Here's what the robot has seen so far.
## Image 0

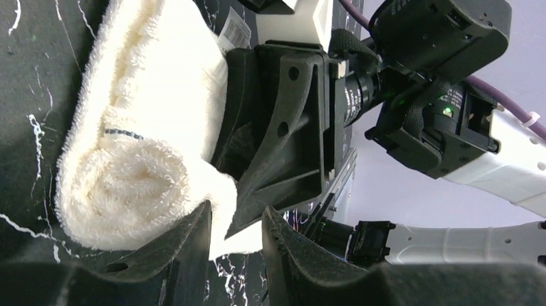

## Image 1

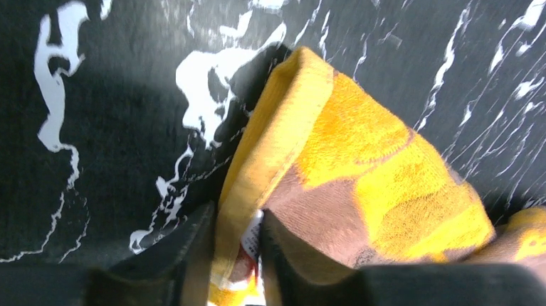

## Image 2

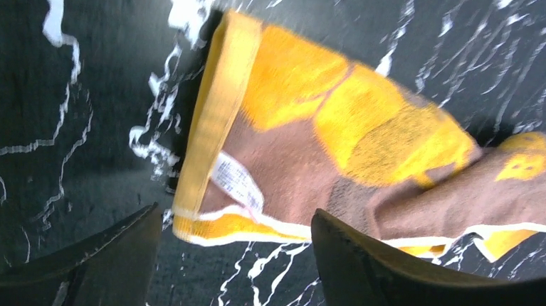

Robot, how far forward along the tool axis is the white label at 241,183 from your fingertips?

approx. 2.6cm

